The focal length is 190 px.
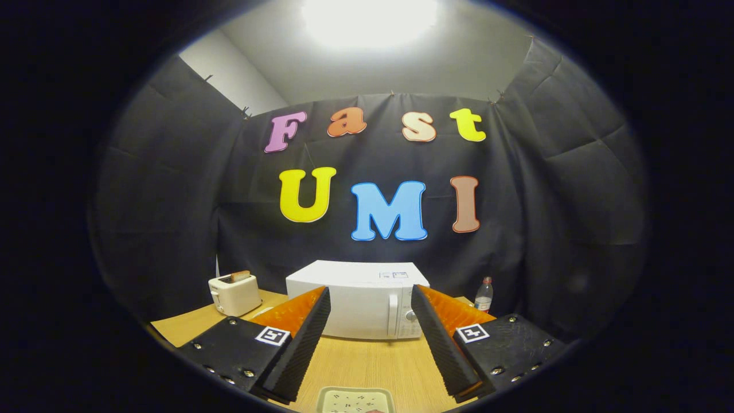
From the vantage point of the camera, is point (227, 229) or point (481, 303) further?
point (227, 229)

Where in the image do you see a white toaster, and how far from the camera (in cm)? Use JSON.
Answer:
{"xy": [234, 293], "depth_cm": 46.9}

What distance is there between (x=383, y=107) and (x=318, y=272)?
1.018 m

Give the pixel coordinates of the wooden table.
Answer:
[367,361]

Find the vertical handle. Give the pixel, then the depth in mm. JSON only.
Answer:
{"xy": [393, 314], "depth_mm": 423}

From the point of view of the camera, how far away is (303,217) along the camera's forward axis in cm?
87.6

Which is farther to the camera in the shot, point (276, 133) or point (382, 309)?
point (276, 133)

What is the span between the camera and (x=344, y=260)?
2.755 feet

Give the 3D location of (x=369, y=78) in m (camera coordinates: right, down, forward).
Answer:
(-0.040, -1.876, 1.687)

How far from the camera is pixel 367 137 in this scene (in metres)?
0.903

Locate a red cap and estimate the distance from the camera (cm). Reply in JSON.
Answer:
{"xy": [487, 280], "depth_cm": 46.9}

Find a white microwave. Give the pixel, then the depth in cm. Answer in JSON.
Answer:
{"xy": [358, 301], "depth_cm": 43.8}

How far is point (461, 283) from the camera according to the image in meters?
0.750

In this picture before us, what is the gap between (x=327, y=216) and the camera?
870mm

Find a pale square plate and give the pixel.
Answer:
(355, 400)

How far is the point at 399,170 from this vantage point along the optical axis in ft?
2.823

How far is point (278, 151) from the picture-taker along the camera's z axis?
3.104 ft

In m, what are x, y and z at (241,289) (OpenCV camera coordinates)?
(-0.485, 0.321, 0.514)

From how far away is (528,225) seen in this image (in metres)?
0.643

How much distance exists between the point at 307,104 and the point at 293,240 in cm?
99.9

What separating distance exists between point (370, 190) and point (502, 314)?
990 millimetres

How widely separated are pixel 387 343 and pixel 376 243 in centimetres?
50.2

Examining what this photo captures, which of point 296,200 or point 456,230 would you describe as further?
point 296,200
